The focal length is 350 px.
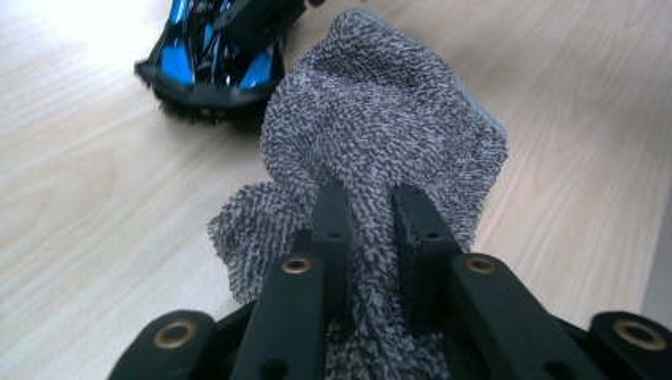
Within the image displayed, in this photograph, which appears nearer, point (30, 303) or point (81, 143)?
point (30, 303)

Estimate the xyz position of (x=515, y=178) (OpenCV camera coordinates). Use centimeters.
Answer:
(10.7, -0.7, 20.4)

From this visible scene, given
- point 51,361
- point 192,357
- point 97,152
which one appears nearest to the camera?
point 192,357

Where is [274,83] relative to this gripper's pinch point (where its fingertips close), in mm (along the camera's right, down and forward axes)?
(-40, -60, 54)

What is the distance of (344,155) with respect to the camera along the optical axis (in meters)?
0.098

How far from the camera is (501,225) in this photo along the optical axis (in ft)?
0.610

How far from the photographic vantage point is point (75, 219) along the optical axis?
0.149 metres

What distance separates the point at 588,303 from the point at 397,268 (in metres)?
0.152

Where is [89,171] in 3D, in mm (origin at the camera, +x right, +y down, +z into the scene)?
(-116, -9, 161)

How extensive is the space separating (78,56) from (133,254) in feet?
0.414

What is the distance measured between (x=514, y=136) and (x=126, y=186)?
0.224m

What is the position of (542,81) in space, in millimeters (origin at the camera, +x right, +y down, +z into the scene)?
(155, -82, 257)

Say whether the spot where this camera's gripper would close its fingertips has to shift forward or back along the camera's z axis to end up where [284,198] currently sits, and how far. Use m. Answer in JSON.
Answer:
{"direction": "back", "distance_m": 0.018}

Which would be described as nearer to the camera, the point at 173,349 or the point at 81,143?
the point at 173,349

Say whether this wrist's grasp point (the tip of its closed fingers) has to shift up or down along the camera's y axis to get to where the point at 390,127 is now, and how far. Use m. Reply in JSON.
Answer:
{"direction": "up", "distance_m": 0.026}

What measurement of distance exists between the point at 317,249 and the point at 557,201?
0.187m

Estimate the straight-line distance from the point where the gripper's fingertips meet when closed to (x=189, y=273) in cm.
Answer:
8.5

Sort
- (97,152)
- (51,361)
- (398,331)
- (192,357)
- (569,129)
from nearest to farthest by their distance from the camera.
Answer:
(192,357)
(398,331)
(51,361)
(97,152)
(569,129)

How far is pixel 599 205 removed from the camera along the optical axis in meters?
0.207

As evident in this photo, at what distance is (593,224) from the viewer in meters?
0.199

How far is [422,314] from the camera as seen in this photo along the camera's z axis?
0.074m

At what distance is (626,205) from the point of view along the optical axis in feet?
0.694

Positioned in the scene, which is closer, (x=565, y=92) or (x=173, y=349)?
(x=173, y=349)

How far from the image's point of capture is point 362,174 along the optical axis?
0.305 ft

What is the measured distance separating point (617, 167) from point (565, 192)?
0.181 feet

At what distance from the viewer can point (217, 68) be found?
17.0 centimetres
